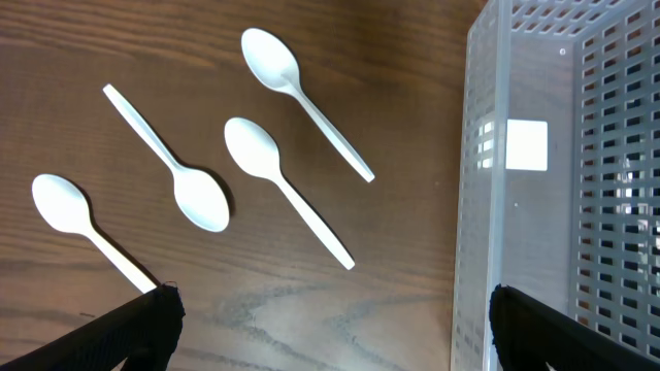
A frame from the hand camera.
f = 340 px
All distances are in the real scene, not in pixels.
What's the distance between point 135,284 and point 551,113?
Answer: 40.2 centimeters
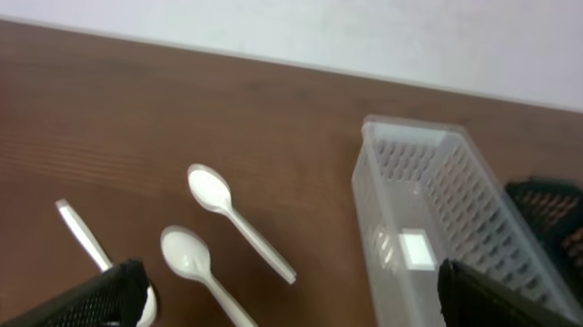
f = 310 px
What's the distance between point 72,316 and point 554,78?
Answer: 80.5 centimeters
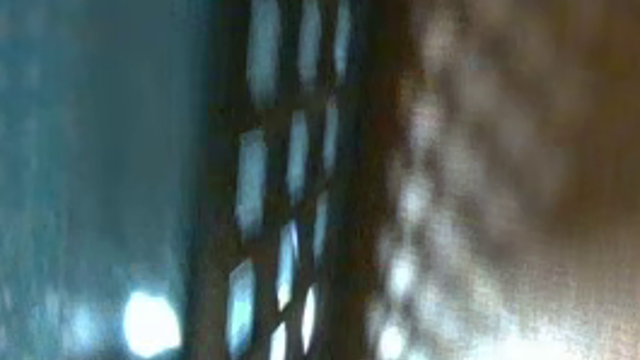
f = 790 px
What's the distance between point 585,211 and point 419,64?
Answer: 3.4 centimeters
